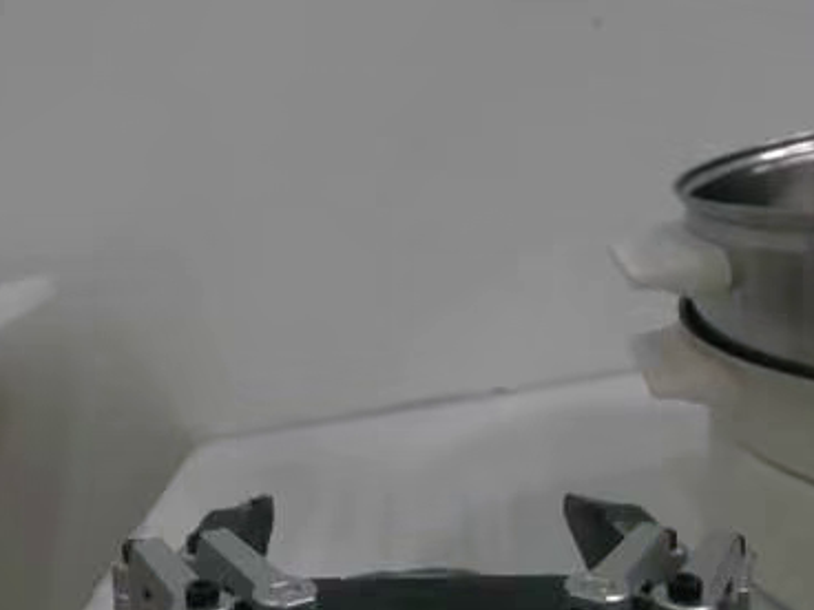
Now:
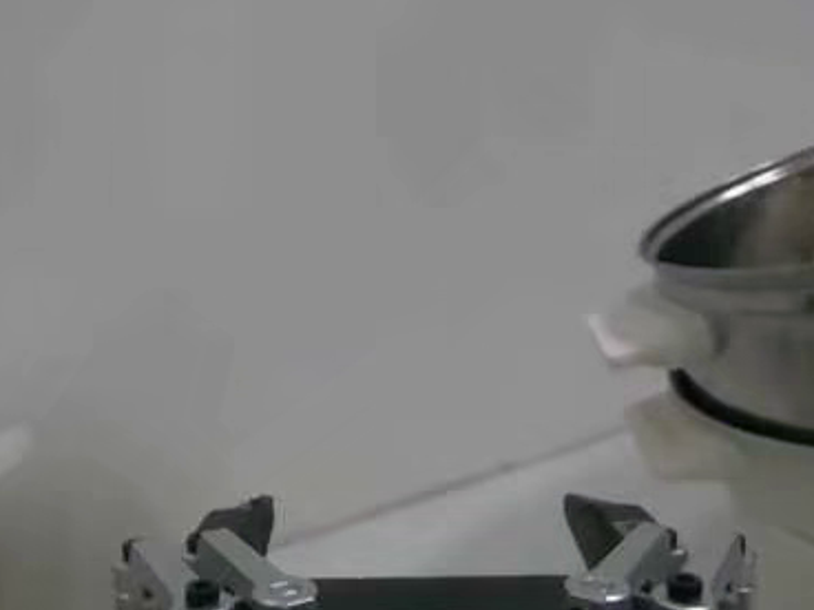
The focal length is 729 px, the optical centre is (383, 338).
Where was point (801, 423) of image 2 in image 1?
[795, 357]
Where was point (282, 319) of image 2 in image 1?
[312, 212]
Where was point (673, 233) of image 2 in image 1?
[709, 179]
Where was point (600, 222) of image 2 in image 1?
[633, 170]
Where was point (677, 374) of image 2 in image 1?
[687, 308]
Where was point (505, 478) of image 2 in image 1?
[497, 399]
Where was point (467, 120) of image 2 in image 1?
[525, 47]
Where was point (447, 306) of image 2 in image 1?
[472, 226]
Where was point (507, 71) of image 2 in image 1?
[572, 5]
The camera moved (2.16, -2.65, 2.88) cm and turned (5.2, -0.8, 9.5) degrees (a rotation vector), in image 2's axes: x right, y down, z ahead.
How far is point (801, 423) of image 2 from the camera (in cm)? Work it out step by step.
Same point in image 1: (795, 357)
Lens distortion: small
With the camera's turn undone = (795, 357) rotated by (-5.2, 0.8, -9.5) degrees = (812, 354)
Shift in y = 354 - 423 = -69 px
Pixels from centre = 354 - 338 = 16 px
Depth = (focal length * move down - pixels from centre * move ahead) / shift = (729 * (-2.65) - 16 * 2.88) / (-69) = (-1931.85 - 46.08) / (-69) = -1977.93 / (-69) = 28.7 cm
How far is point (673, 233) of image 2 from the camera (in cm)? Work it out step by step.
Same point in image 1: (709, 179)
Lens distortion: small
With the camera's turn undone = (709, 179) rotated by (-5.2, 0.8, -9.5) degrees = (690, 195)
Shift in y = 195 - 233 = -38 px
Pixels from centre = 195 - 338 = -143 px
Depth = (focal length * move down - pixels from centre * move ahead) / shift = (729 * (-2.65) - (-143) * 2.88) / (-38) = (-1931.85 - (-411.84)) / (-38) = -1520.01 / (-38) = 40.0 cm
